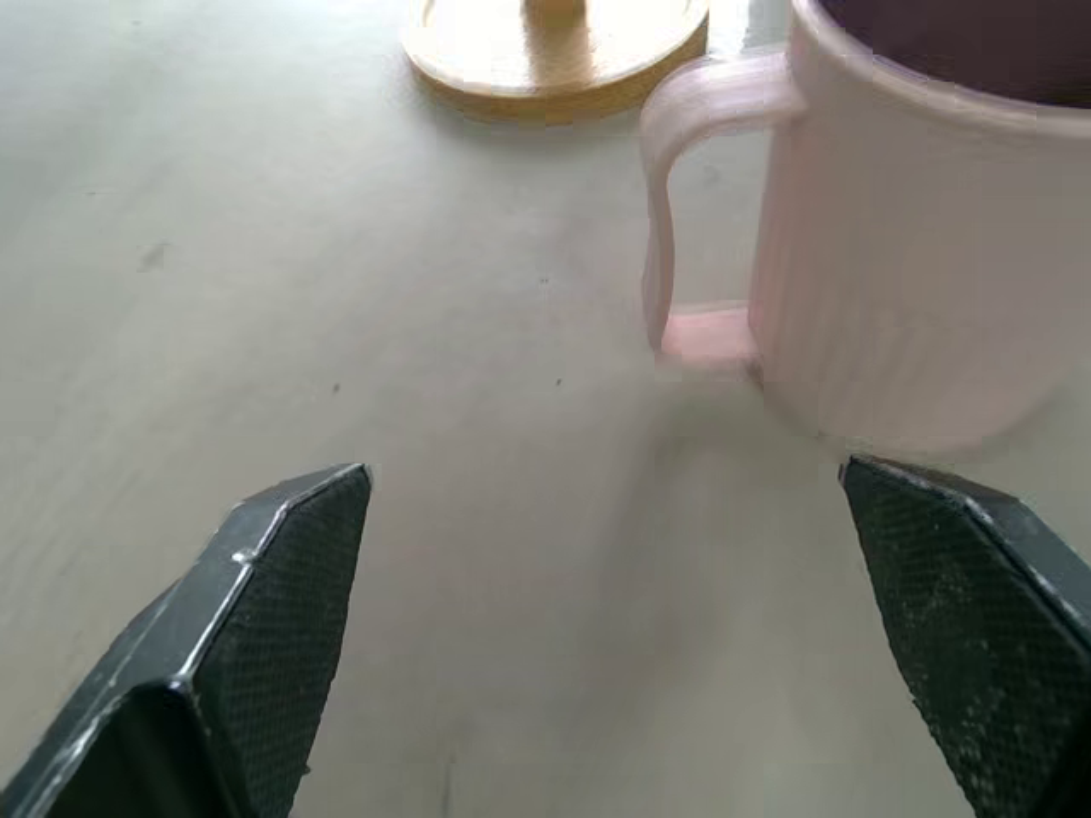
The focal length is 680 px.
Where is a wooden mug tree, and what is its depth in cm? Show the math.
Location: (529, 60)
Edges: (411, 62), (682, 62)
Apparent size = 682 - 411 = 271 px
Real size ~ 10.3 cm
Distance = focal length * real size / apparent size = 680 * 10.3 / 271 = 25.8 cm
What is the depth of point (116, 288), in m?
0.23
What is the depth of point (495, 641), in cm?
14.9
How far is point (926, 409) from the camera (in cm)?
14.3
